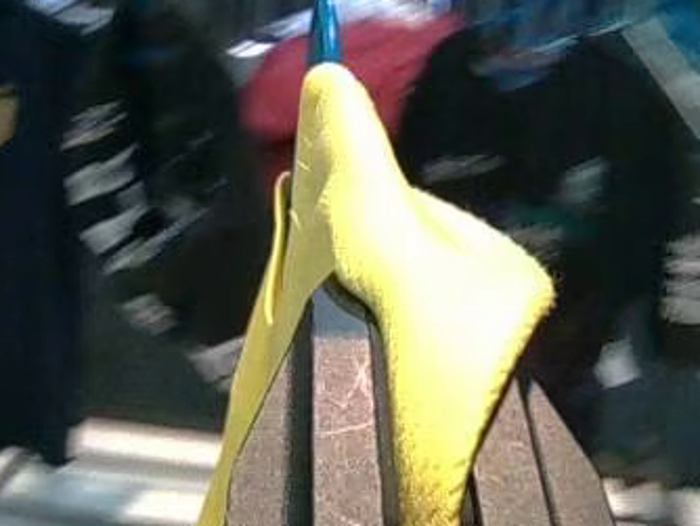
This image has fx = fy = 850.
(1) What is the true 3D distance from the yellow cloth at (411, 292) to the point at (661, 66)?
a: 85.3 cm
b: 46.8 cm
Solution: a: 85.3 cm
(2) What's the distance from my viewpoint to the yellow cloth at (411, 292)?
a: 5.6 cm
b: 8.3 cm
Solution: b: 8.3 cm
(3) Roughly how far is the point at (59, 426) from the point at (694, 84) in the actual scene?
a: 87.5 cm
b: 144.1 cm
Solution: a: 87.5 cm
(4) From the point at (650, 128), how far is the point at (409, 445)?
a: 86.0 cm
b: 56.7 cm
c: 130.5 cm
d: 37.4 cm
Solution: a: 86.0 cm
